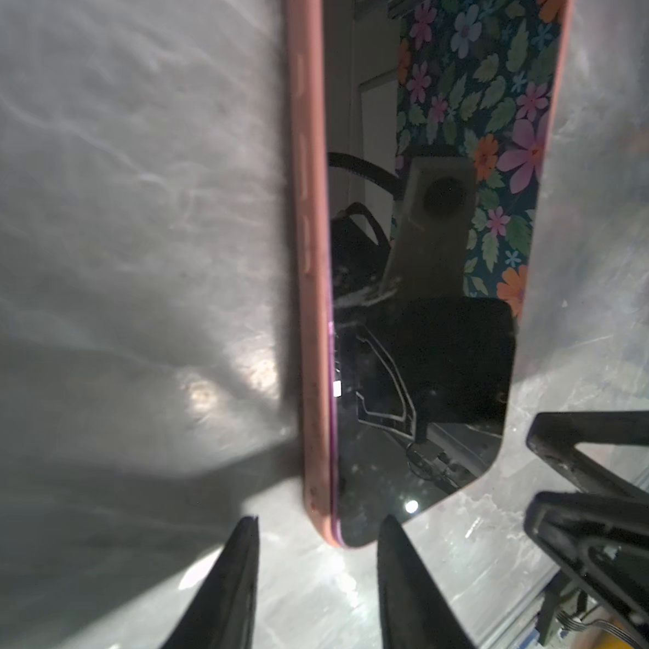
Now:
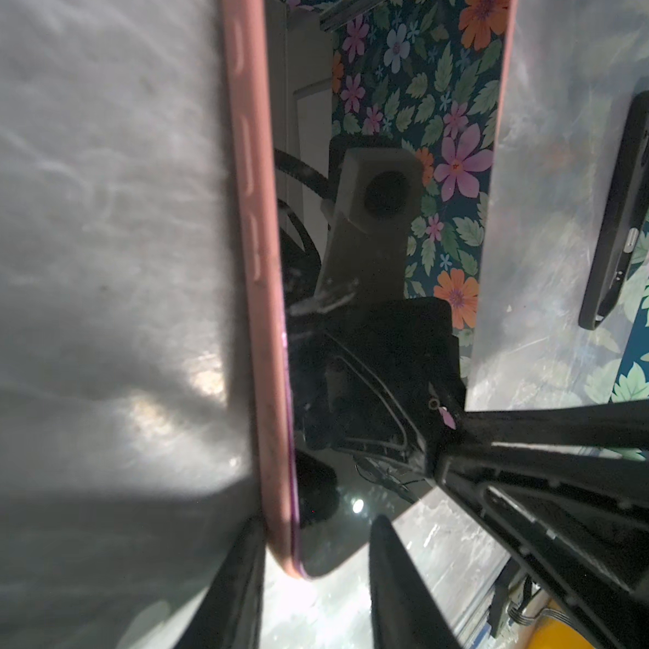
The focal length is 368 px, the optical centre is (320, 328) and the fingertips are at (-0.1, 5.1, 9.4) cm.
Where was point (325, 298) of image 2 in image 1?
[369, 293]
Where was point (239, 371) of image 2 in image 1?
[290, 351]
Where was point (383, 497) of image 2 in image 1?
[419, 484]
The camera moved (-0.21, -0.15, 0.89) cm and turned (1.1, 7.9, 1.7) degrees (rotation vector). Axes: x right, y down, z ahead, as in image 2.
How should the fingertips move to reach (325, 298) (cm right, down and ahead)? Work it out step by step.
Match in image 1: (369, 293)
Lens distortion: small
With the camera's turn undone = (369, 293) rotated by (-1.1, -7.9, -1.7) degrees = (317, 300)
Parallax in x = 317 − 325 = -8 px, too small to triangulate
Depth ≈ 8.4 cm
Right of the camera = (x − centre x) × depth / focal length = (325 − 320) × 8.4 / 368 = 0.1 cm
Down from the camera = (y − centre y) × depth / focal length = (298 − 328) × 8.4 / 368 = -0.7 cm
Offset = (right, down, depth) − fingertips = (0.1, -0.7, 8.4) − (-0.1, 5.1, 9.4) = (0.2, -5.8, -1.0) cm
Between the fingers? no
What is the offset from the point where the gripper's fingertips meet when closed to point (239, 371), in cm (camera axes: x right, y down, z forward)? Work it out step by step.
Match in image 1: (290, 351)
Lens distortion: small
With the camera's turn undone = (290, 351) rotated by (-1.1, -7.9, -1.7) degrees = (239, 360)
Parallax in y = 360 − 371 = -11 px
Pixels from centre = 360 − 328 = 32 px
Depth = (focal length × move down − pixels from centre × move ahead) / parallax = (368 × (-0.15) − 32 × 0.89) / (-11) = (-55.2 − 28.48) / (-11) = -83.68 / (-11) = 7.6 cm
Right of the camera = (x − centre x) × depth / focal length = (239 − 320) × 7.6 / 368 = -1.7 cm
Down from the camera = (y − centre y) × depth / focal length = (371 − 328) × 7.6 / 368 = 0.9 cm
Offset = (right, down, depth) − fingertips = (-1.7, 0.9, 7.6) − (-0.1, 5.1, 9.4) = (-1.6, -4.2, -1.8) cm
Between the fingers? no
